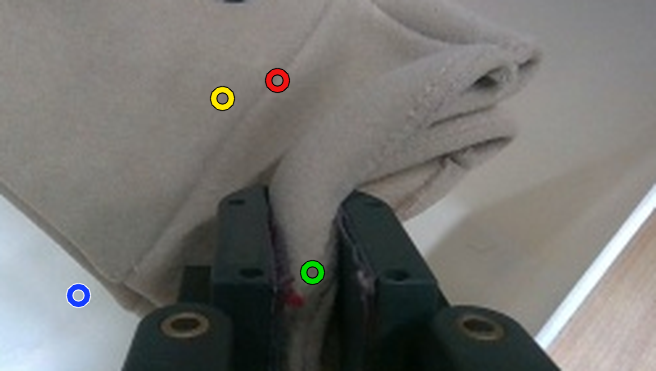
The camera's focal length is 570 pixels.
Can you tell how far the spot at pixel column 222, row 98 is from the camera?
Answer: Depth: 13.2 centimetres.
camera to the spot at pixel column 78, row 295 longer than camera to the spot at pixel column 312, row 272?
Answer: Yes.
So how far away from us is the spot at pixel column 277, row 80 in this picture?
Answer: Roughly 13.5 centimetres.
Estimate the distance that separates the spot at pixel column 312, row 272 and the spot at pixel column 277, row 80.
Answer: It comes to 5.9 centimetres.
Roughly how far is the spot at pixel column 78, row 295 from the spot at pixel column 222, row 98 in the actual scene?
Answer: Around 9.5 centimetres.
